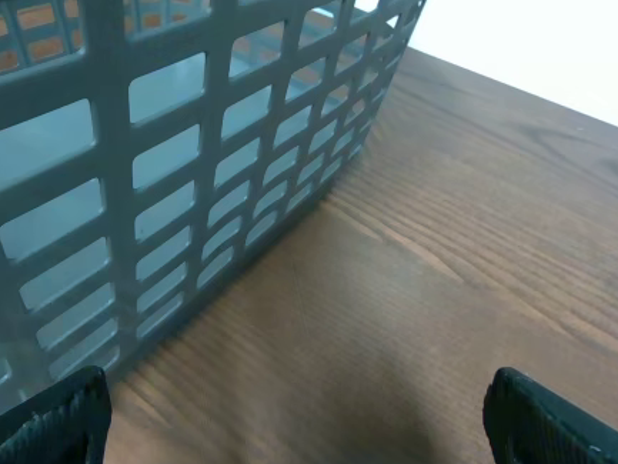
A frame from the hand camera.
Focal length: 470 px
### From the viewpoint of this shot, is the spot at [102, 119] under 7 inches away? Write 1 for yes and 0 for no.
1

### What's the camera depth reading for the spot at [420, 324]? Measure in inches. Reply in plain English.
The spot at [420, 324] appears at a camera distance of 11.2 inches.

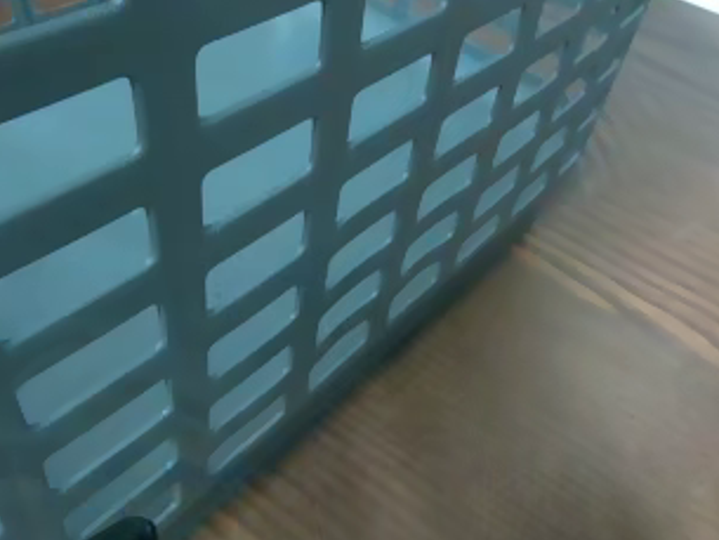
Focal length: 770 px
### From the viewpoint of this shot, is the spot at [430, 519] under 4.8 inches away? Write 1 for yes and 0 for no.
0

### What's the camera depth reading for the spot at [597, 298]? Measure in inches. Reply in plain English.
The spot at [597, 298] appears at a camera distance of 12.7 inches.

